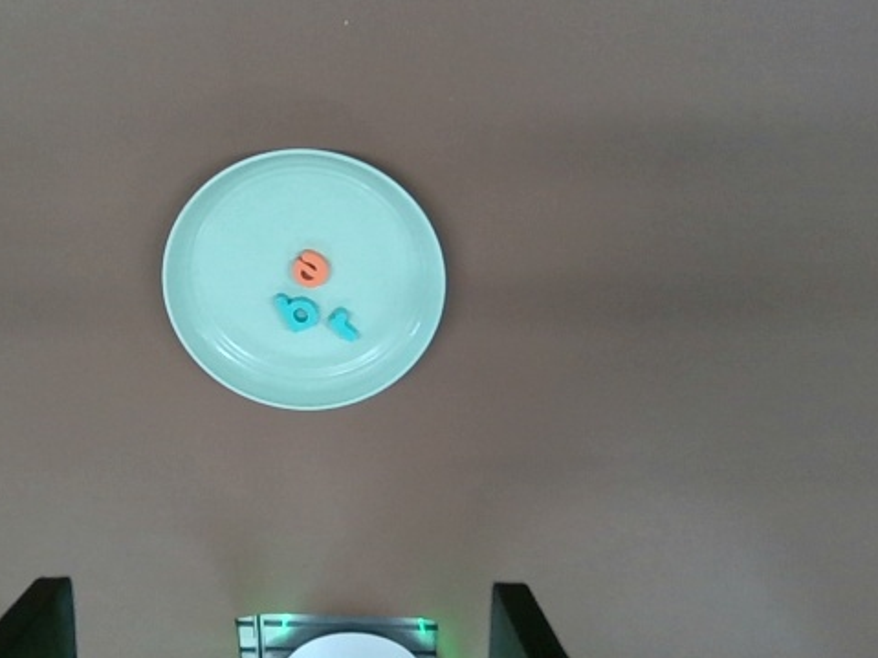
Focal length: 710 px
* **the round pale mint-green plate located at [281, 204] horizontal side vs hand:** left
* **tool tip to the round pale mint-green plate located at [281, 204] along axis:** 34.4 centimeters
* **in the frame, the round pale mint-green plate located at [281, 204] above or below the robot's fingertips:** above
